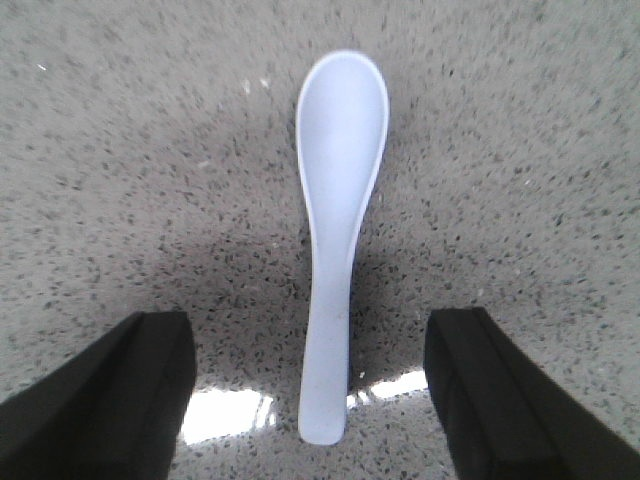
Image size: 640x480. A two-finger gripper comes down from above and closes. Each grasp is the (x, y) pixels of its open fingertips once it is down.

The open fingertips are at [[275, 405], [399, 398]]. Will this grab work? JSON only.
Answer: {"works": false, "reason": "off_balance"}

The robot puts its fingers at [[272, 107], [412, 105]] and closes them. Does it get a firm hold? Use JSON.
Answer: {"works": false, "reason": "off_balance"}

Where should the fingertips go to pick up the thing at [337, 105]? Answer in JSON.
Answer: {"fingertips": [[283, 244], [386, 244]]}

